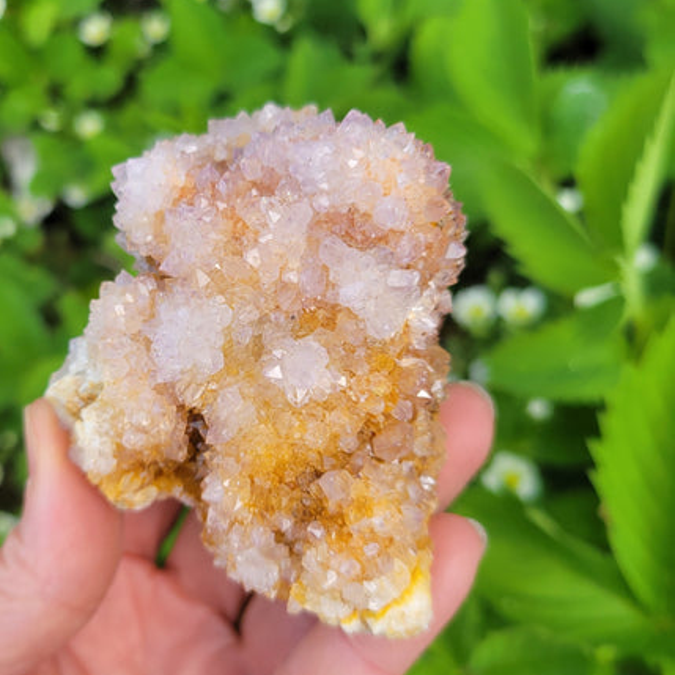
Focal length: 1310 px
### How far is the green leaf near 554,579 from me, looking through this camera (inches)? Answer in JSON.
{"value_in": 10.3}

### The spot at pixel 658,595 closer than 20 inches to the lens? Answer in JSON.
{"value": true}

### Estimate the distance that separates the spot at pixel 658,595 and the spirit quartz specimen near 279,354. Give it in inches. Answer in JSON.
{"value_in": 3.8}

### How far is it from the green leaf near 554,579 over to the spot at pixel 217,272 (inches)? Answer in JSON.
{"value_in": 4.0}

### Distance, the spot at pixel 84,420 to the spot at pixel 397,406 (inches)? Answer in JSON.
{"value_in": 2.1}

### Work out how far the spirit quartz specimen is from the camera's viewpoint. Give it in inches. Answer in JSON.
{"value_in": 8.1}

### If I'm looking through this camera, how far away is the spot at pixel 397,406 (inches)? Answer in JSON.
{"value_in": 8.5}

